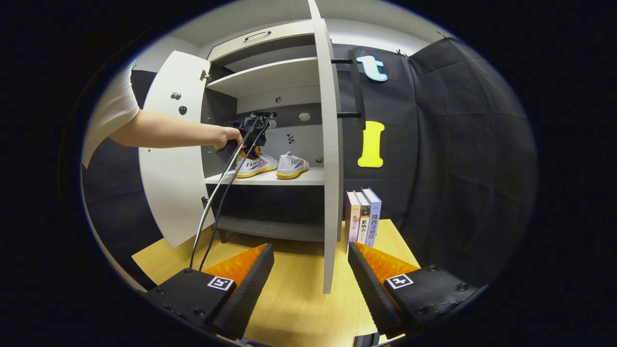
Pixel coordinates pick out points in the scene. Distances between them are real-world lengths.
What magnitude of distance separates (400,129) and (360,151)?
12.71 inches

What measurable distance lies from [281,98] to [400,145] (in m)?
0.747

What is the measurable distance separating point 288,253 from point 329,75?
23.79 inches

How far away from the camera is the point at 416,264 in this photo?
370 millimetres

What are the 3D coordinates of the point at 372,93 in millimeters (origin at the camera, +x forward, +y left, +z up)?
(736, -379, 574)

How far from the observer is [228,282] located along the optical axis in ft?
0.203

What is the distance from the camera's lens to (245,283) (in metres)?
0.069

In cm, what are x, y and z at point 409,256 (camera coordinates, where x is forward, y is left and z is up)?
(42.8, -39.1, -35.1)

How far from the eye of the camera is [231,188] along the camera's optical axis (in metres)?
0.685

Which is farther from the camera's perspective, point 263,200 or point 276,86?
point 263,200

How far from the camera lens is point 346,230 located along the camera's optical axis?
583 mm

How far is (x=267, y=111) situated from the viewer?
0.666 meters

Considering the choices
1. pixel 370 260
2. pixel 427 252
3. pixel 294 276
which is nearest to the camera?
pixel 370 260

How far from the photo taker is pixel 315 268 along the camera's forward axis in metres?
0.432

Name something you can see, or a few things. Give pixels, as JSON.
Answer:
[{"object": "wooden table", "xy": [299, 299]}]

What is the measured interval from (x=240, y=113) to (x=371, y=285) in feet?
2.859

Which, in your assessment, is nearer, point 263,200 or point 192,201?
point 192,201

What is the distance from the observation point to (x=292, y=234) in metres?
0.458
